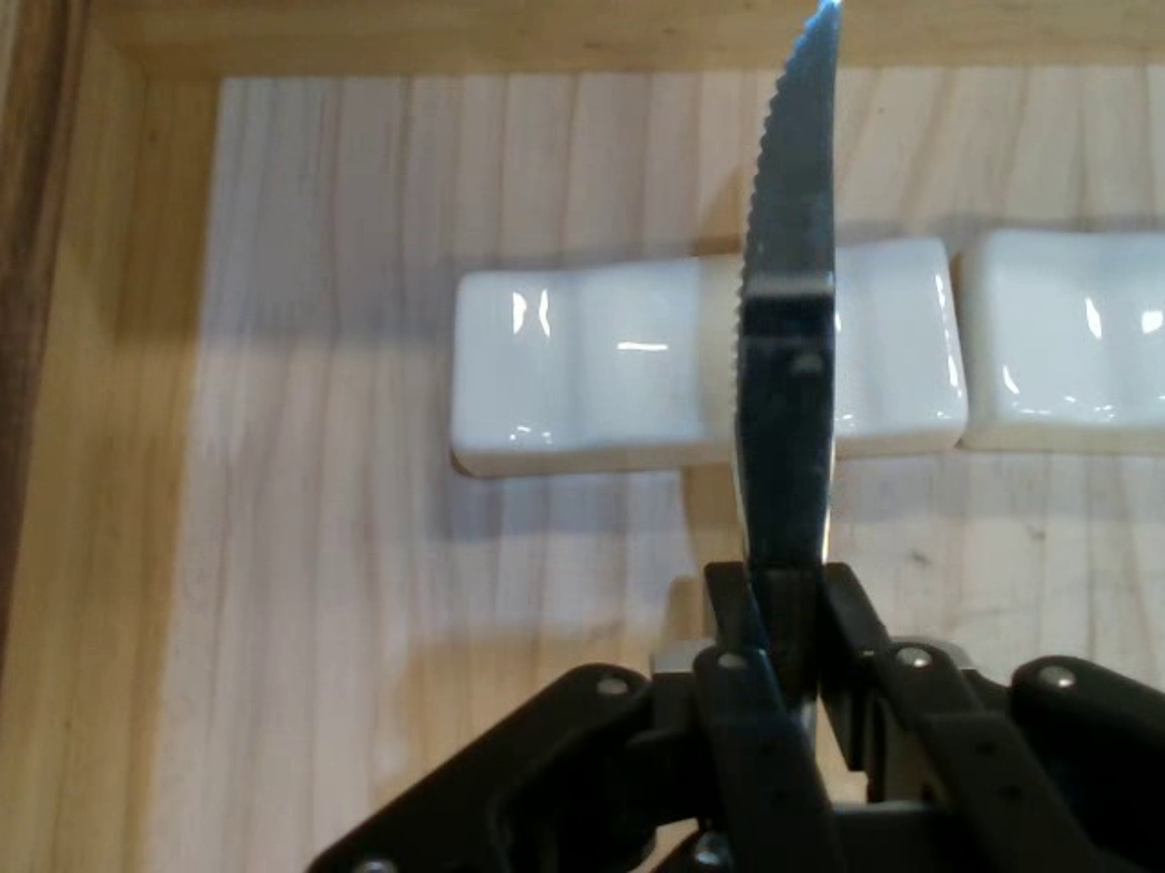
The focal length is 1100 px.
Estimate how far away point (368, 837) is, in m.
0.105
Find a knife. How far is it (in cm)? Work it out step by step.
Pixel: (787, 282)
Opposite edges: (737, 351), (832, 353)
Size in pixels = sqrt((832 - 737)^2 + (353 - 351)^2) = 95 px
Physical size ≈ 1.3 cm
Depth = focal length * physical size / size in pixels = 1100 * 1.3 / 95 = 15.1 cm
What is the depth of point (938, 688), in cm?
13.1
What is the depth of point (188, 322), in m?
0.260
